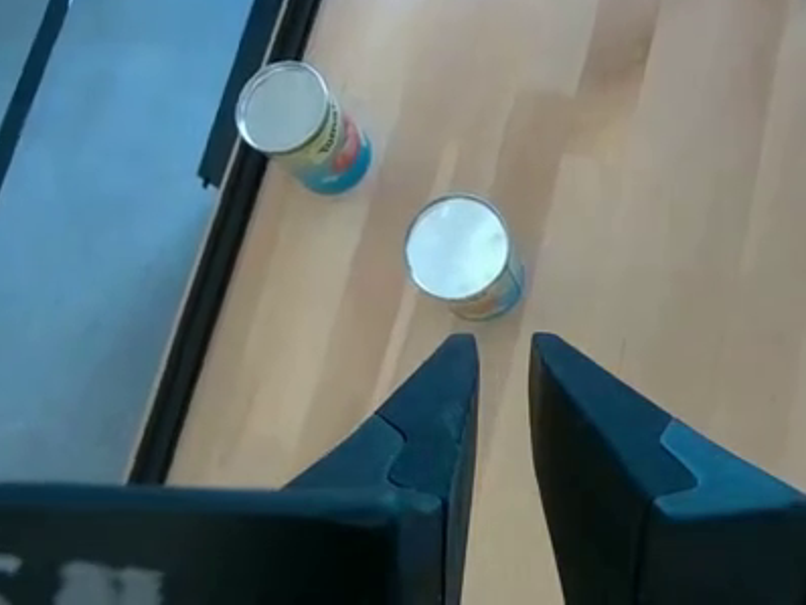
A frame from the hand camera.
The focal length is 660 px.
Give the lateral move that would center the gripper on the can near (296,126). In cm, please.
Left: 11.1cm
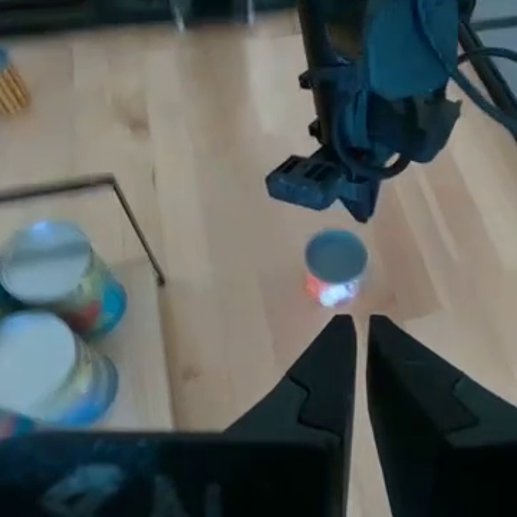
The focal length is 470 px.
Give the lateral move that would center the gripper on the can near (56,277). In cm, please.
Left: 21.1cm
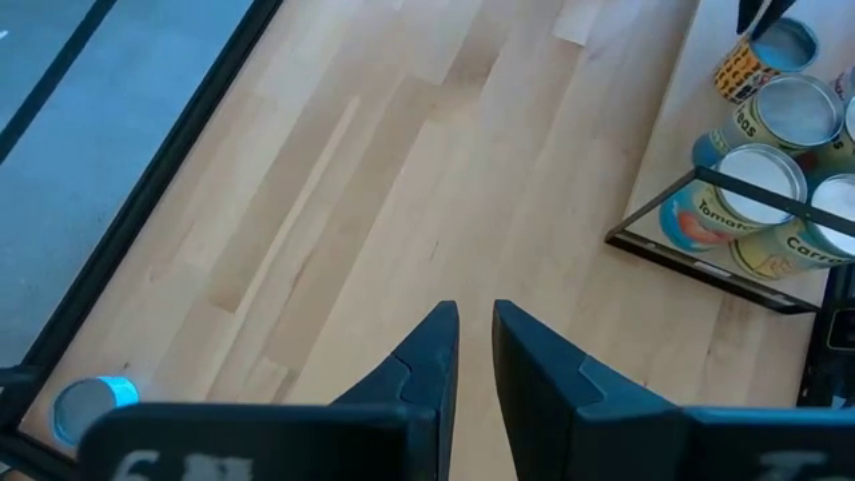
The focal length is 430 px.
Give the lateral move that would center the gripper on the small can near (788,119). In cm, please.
Right: 28.3cm
